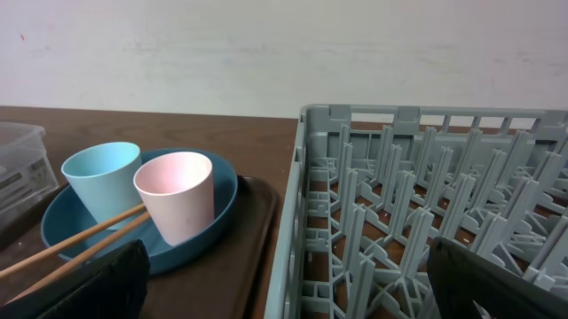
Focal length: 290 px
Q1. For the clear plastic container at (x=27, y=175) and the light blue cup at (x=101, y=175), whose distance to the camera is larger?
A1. the clear plastic container

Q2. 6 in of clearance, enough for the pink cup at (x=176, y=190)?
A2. yes

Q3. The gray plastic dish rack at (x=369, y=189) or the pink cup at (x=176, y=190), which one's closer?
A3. the pink cup

